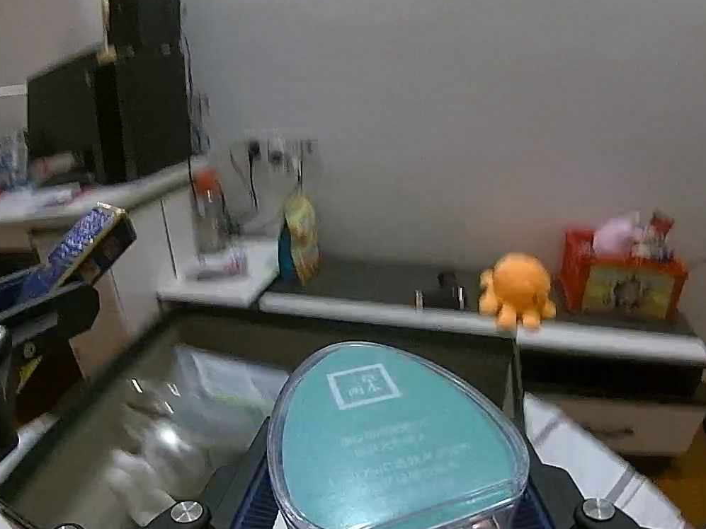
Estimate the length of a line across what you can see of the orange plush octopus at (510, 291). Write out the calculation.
True size ≈ 17.7 cm
Edges: (479, 293), (551, 289)
Apparent size = √((551 − 479)² + (293 − 289)²) = 72 px
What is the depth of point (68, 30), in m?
1.078
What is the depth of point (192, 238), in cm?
122.0
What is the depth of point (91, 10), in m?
1.034
